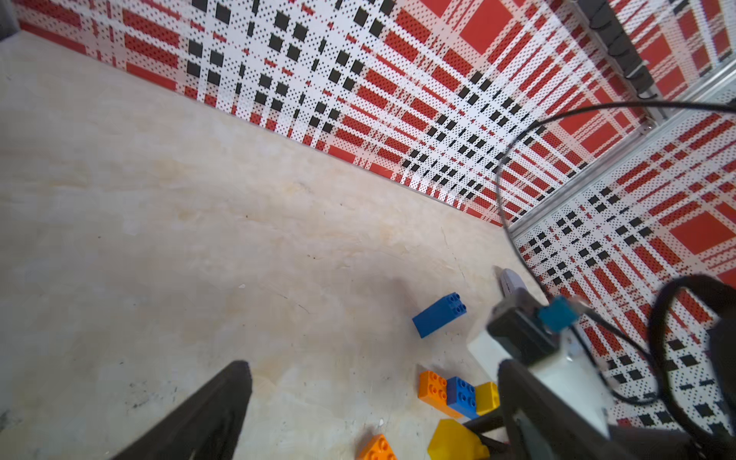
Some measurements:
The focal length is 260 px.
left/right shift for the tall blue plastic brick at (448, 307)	0.110 metres right
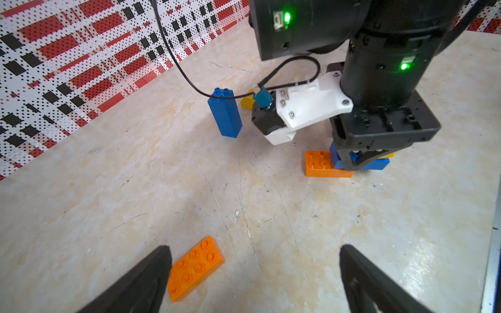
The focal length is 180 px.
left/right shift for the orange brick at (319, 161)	0.094 metres right
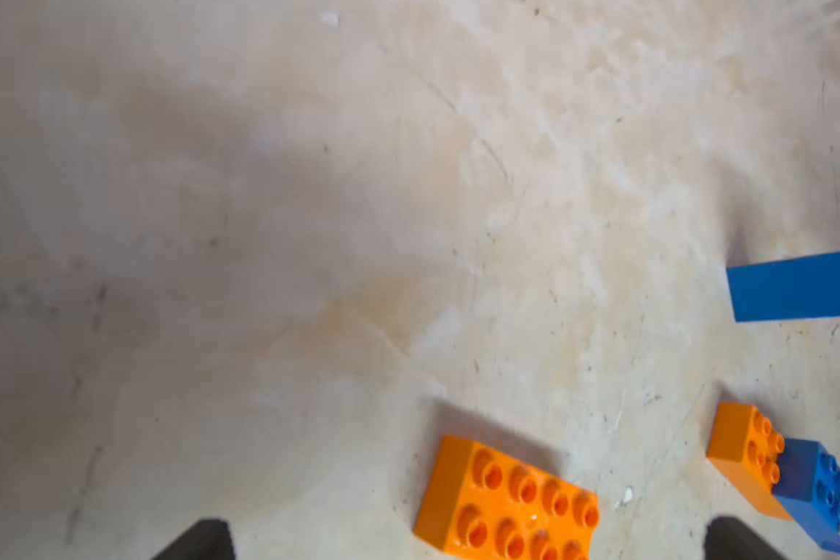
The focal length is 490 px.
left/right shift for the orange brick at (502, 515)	0.012 metres right
